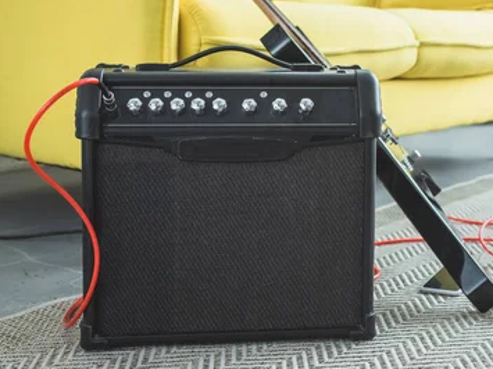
**Question:** check: width of the guitar amplifier < 0.19 m? (yes/no)
**Answer:** no

**Question:** If I'm looking through this camera, how far away is the guitar amplifier?
**Answer:** 1.72 m

